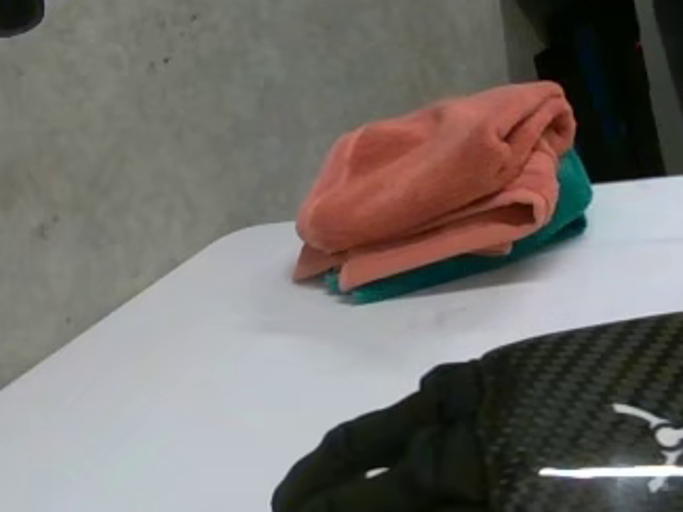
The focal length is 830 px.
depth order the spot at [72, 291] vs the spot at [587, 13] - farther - The spot at [587, 13]
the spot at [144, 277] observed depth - 868 mm
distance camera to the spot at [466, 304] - 584 mm
